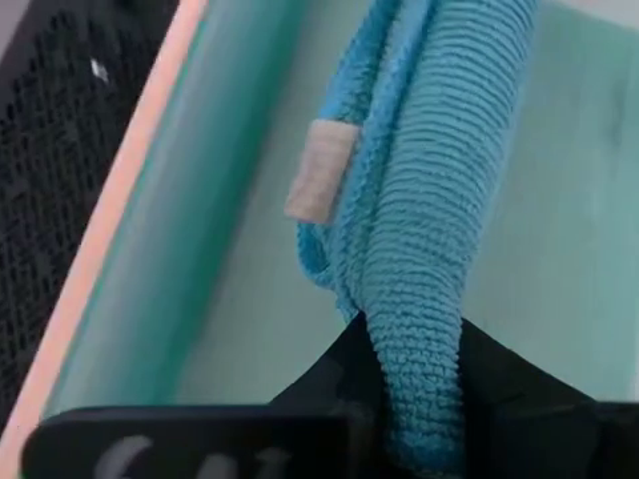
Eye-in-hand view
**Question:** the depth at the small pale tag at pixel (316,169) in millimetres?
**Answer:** 108 mm

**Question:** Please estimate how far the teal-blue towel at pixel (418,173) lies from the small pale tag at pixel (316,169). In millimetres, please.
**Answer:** 30 mm

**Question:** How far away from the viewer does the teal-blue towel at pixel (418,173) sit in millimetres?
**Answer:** 86 mm

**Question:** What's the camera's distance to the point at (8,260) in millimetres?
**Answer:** 419 mm

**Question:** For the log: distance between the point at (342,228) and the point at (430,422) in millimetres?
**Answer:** 44 mm

